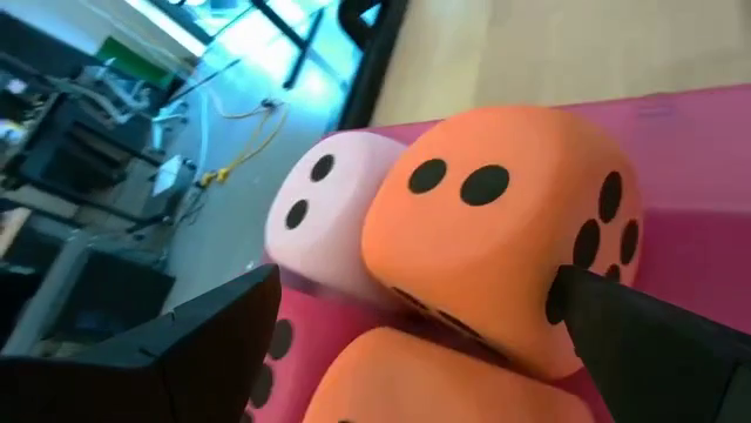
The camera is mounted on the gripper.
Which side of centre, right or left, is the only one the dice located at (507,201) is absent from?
left
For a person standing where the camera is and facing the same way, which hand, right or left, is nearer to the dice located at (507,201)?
right
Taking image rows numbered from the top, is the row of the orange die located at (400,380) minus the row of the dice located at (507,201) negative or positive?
positive
